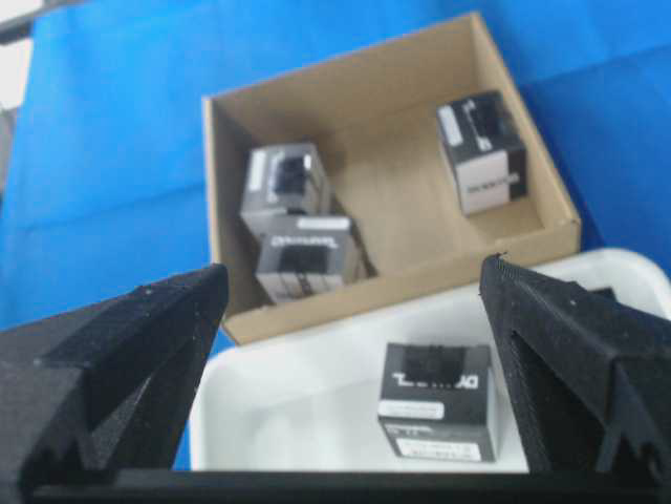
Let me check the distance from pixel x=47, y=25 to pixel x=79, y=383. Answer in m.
Approximately 0.822 m
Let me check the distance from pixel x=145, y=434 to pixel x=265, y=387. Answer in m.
Approximately 0.321 m
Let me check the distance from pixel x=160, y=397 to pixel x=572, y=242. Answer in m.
Approximately 0.324 m
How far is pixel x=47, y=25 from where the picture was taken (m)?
Approximately 0.795 m
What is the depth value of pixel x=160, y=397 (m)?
Approximately 0.126 m
